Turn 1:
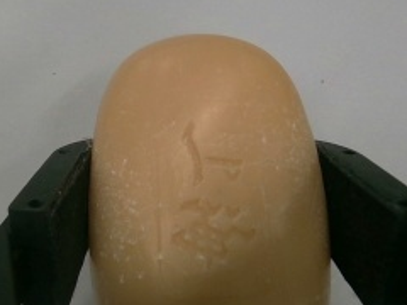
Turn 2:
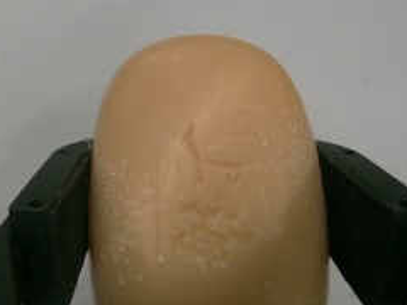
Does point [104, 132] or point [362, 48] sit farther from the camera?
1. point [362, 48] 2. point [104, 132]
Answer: 1.
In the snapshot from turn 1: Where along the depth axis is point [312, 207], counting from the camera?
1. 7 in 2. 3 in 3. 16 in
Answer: 2.
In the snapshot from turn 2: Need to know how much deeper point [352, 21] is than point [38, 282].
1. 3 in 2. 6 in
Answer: 2.
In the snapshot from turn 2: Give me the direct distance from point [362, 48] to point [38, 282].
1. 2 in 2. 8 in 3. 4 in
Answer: 2.
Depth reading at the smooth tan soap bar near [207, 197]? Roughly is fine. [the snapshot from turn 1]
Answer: 3 in
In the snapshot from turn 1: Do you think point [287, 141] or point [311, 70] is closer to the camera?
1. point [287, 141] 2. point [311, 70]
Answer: 1.
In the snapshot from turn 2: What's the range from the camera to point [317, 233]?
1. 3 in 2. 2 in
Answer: 1.
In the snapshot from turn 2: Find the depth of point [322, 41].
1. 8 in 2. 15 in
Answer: 1.
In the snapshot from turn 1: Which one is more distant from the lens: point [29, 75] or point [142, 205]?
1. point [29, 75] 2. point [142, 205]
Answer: 1.
